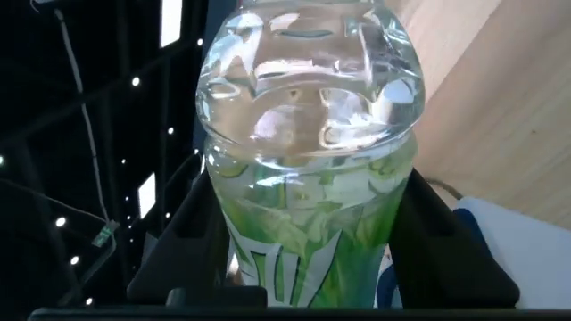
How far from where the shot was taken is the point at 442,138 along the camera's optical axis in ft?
1.032

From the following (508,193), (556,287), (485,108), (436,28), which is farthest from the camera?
(436,28)

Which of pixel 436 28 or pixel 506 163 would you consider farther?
pixel 436 28

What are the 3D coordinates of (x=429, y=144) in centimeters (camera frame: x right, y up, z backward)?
(16.8, 2.0, -34.0)

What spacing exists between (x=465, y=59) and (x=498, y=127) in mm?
137

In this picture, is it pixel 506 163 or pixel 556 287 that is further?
pixel 506 163

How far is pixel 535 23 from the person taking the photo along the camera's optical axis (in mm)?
237

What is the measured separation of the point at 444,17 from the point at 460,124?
5.11 inches

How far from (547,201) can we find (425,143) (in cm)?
19.2

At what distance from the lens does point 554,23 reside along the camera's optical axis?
0.218 m

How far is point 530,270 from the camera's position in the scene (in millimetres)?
102

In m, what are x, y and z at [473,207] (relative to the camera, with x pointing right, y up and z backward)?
(0.081, -0.019, -0.125)

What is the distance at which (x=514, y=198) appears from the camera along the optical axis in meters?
0.195

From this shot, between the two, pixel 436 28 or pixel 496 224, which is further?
pixel 436 28

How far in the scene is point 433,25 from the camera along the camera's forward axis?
0.334m

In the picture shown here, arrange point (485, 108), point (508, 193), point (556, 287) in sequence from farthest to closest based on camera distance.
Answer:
point (485, 108), point (508, 193), point (556, 287)

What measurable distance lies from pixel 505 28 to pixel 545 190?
7.30 inches

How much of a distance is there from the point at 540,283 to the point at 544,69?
0.183 metres

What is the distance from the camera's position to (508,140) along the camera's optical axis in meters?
0.219

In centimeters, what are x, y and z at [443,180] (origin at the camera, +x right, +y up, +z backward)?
(15.5, -1.8, -28.6)

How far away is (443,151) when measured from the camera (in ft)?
0.994

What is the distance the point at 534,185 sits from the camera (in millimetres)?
182

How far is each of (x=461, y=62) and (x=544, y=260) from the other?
299 mm
